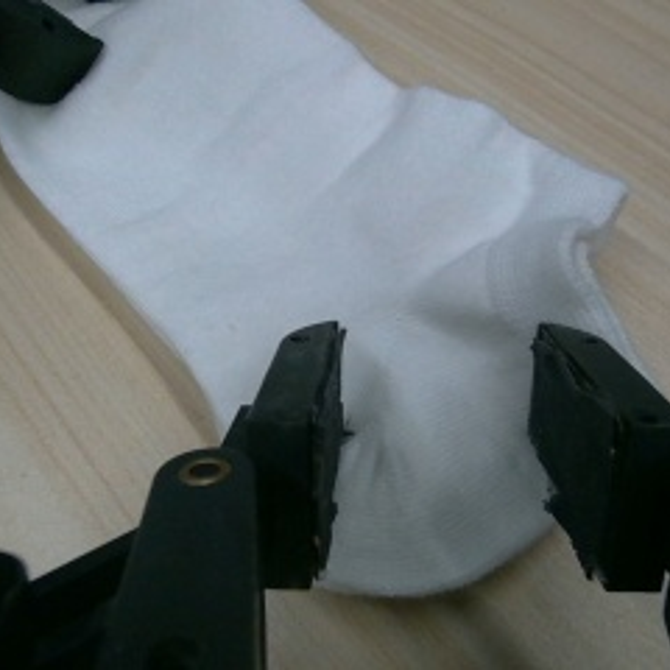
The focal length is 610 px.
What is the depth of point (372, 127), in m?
0.138
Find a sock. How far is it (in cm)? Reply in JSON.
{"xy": [283, 194], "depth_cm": 13.0}
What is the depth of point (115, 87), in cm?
15.0
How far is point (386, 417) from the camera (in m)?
0.097
